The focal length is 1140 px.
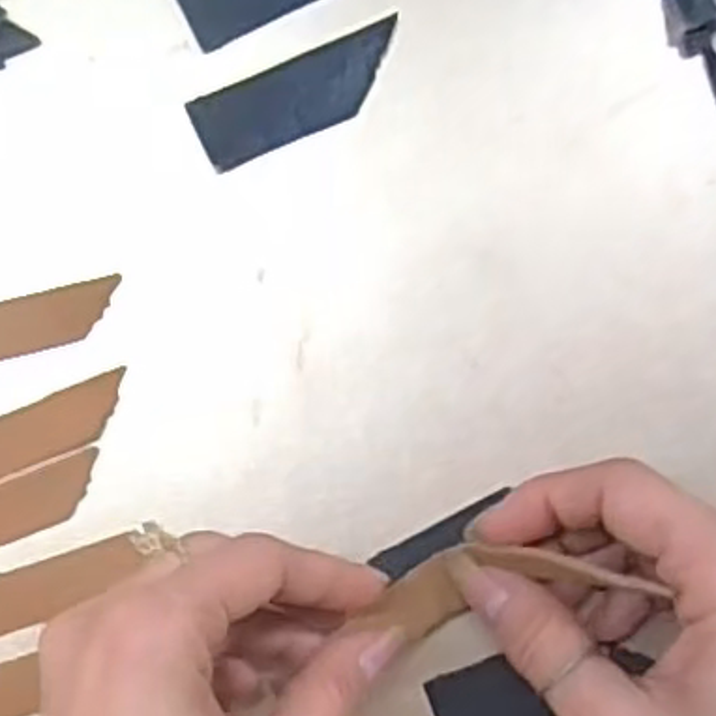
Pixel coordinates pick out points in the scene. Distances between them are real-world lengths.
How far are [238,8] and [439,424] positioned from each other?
0.443 ft

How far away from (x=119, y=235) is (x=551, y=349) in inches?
5.15

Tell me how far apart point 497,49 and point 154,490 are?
6.44 inches

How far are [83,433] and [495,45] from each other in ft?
0.544

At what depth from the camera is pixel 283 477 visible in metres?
0.328

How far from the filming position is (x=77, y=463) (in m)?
0.323

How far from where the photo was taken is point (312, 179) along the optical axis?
1.112 feet

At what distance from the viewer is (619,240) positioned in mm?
350

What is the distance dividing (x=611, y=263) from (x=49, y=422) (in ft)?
0.561

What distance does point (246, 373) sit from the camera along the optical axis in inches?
13.00

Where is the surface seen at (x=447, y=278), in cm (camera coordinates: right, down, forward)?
(2.5, -2.3, 34.3)

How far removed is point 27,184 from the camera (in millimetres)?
331

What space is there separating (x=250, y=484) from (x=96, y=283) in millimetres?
74

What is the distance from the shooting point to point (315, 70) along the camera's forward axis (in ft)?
1.119

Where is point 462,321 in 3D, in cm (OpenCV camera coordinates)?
(3.0, -1.0, 34.2)

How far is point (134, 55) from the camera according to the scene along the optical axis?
336 mm

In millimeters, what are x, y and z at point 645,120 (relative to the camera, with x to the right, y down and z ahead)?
(83, -69, 353)

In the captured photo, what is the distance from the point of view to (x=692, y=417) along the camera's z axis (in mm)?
347
